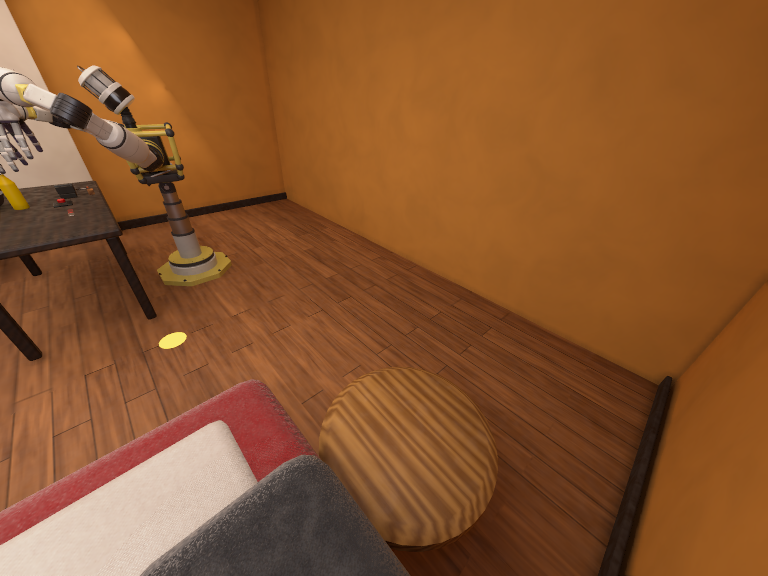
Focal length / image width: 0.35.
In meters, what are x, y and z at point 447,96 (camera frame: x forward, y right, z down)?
(2.156, 0.466, -1.405)

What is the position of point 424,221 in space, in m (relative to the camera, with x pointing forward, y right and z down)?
(2.740, 0.378, -0.620)

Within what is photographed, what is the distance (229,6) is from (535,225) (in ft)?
13.178

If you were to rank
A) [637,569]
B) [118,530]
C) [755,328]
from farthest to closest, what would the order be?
[755,328] > [637,569] > [118,530]

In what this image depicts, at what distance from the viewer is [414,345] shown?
6.683 ft

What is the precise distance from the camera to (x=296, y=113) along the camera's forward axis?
3611mm

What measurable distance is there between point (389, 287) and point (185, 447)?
1952mm

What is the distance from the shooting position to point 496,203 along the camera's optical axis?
2.175 metres

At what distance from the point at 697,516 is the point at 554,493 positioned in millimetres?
544

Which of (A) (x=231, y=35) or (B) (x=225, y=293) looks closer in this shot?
(B) (x=225, y=293)

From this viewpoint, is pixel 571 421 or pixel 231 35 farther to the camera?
pixel 231 35

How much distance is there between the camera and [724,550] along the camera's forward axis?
0.686 meters

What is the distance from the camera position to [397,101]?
2.485 meters

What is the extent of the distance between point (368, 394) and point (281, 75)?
13.139 ft

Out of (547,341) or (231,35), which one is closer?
(547,341)

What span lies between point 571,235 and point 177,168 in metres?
2.787

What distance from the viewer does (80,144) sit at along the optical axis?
2.919 meters

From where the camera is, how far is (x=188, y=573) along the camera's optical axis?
0.520 metres

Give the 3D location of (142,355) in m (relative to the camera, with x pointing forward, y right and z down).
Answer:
(1.864, -1.532, 0.428)

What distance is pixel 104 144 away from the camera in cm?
159.2

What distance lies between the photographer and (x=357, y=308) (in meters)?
2.357

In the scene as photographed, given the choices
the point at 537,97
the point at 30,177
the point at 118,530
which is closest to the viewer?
the point at 118,530

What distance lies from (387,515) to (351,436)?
262mm
